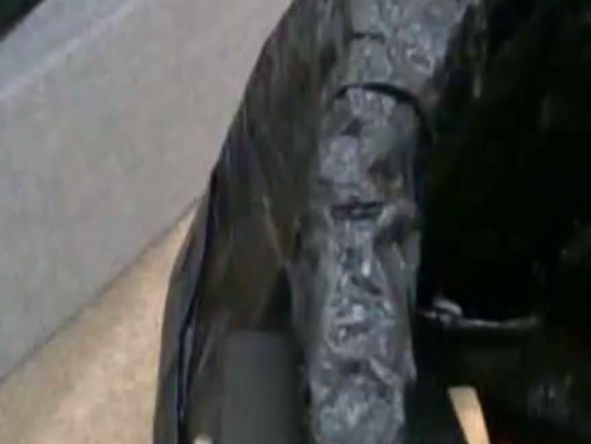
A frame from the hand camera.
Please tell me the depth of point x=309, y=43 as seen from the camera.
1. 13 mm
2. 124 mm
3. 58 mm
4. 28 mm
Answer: 2
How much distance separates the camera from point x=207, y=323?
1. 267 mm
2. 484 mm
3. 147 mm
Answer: 3
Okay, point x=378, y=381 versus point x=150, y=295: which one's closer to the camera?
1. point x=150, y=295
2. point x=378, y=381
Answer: 2
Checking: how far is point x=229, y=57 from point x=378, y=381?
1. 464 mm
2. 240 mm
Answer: 1
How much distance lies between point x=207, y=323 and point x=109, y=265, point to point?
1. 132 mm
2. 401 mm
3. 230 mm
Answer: 2
